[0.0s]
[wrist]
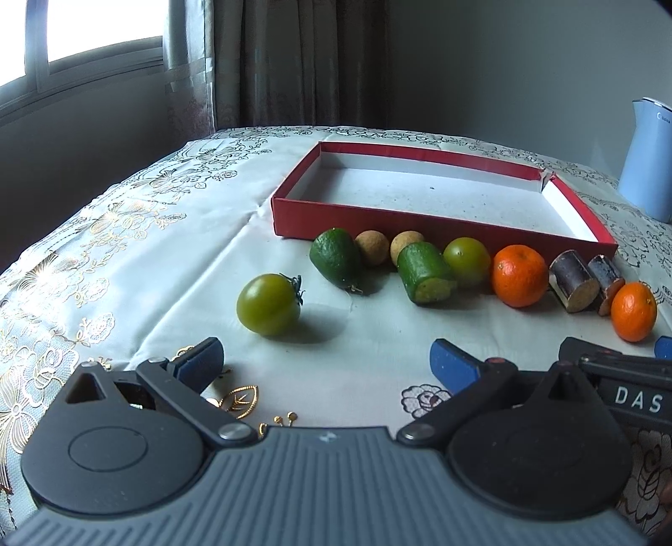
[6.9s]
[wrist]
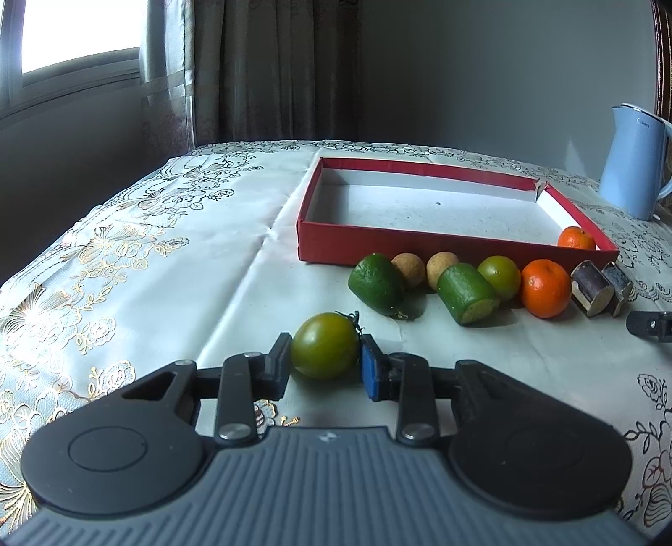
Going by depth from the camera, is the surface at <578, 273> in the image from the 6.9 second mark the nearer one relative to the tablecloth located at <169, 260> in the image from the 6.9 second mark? Yes
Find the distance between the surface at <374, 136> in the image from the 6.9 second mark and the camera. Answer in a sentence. The surface at <374, 136> in the image from the 6.9 second mark sits about 1259 millimeters away.
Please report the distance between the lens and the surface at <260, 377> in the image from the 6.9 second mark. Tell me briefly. 98 millimeters.
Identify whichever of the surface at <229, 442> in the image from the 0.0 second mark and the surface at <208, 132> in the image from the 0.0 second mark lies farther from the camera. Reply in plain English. Looks like the surface at <208, 132> in the image from the 0.0 second mark.
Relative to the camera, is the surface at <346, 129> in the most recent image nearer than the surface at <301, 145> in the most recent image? No
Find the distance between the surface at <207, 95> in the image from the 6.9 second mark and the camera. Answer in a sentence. It's roughly 612 millimeters from the lens.
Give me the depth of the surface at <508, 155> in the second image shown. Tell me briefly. 1011 millimeters.
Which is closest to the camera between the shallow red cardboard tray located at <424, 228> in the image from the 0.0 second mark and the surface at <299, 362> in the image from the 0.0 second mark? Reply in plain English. the surface at <299, 362> in the image from the 0.0 second mark
